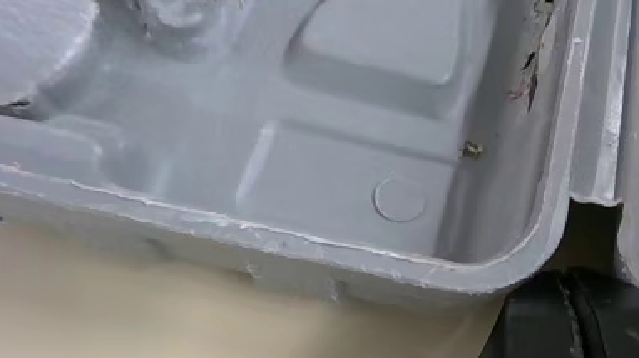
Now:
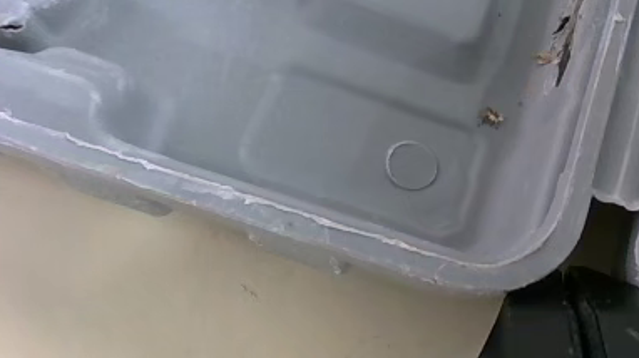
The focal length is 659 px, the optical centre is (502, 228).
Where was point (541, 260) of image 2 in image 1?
moved
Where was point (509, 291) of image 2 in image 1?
on the gripper
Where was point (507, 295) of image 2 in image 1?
on the gripper
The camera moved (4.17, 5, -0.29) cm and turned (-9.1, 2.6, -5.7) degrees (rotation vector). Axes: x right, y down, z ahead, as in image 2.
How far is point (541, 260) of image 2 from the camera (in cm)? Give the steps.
In image 1: it moved, so can't triangulate
Depth ~ 8.3 cm
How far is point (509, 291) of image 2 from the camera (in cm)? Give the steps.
In image 1: it moves with the camera, so can't triangulate
Depth ~ 8.5 cm
